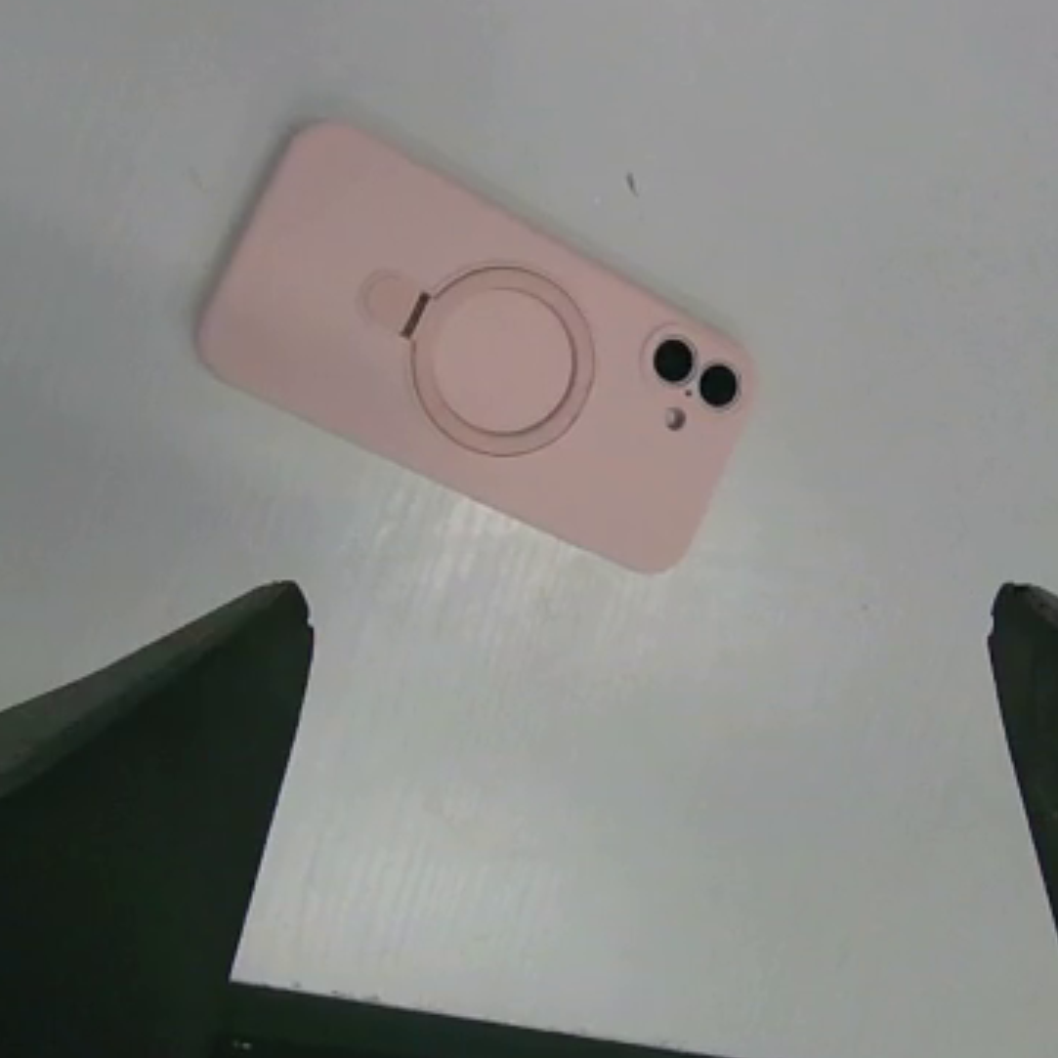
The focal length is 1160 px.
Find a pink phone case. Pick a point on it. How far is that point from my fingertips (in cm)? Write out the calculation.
Where the fingertips would meet: at (647, 608), depth ≈ 14.9 cm
Pink phone case: at (391, 309), depth ≈ 33.4 cm
Forward = object depth - fingertip depth = 33.4 - 14.9 = 18.5 cm
Right of the fingertips ≈ -7.7 cm
Down from the fingertips ≈ -6.6 cm
Total distance = √(forward² + right² + down²) = √(18.5² + (-7.7)² + (-6.6)²) = 21.1 cm
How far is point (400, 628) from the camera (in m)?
0.35
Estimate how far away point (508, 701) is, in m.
0.36
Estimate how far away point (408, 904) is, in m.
0.36
